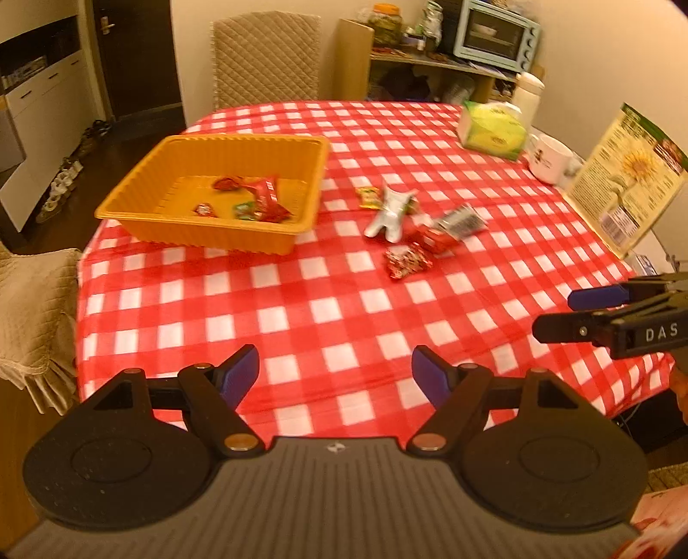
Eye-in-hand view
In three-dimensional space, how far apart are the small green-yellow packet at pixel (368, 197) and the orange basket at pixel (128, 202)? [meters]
The distance is about 0.330 meters.
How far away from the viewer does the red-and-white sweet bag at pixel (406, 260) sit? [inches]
That's 14.1 inches.
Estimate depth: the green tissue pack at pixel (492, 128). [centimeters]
The depth is 54.9 centimeters.
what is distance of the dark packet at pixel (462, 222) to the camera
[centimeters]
40.5 centimeters or so.
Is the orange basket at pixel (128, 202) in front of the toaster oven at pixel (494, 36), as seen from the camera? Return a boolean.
true
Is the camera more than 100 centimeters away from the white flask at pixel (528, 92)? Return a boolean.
false
